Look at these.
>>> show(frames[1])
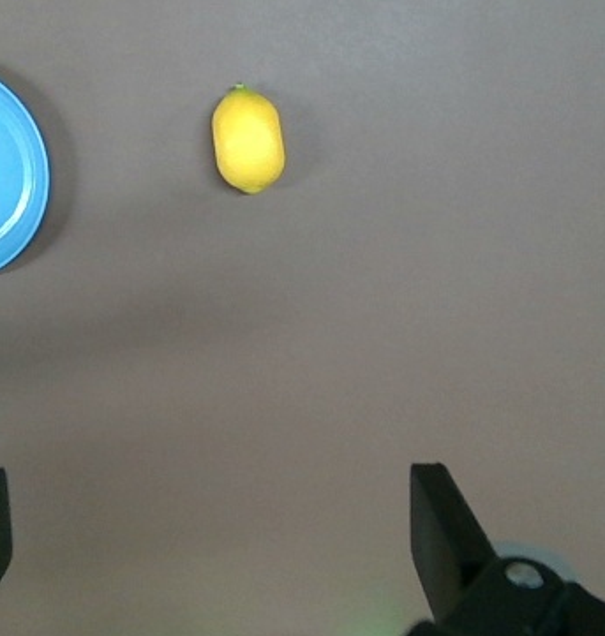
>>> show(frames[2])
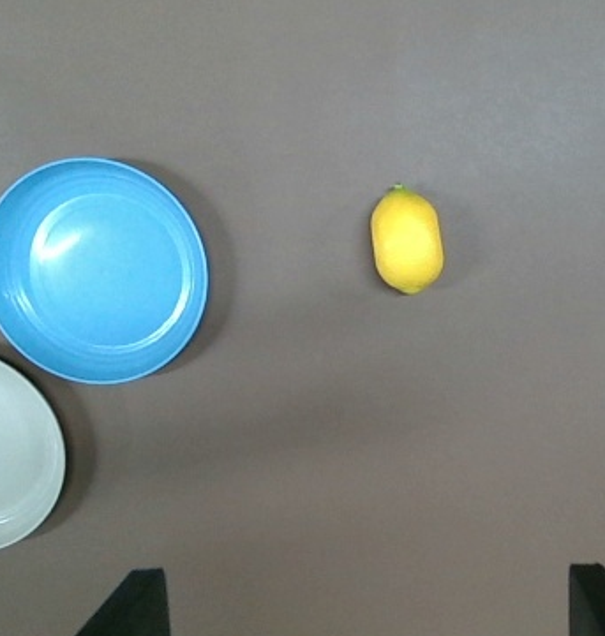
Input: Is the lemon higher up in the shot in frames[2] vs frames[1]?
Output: no
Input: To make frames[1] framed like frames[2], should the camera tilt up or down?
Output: up
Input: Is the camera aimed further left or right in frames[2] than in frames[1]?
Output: left
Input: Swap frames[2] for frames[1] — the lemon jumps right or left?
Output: left
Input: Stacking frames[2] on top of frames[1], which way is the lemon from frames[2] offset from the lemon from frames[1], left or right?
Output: right
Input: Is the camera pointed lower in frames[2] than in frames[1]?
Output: no
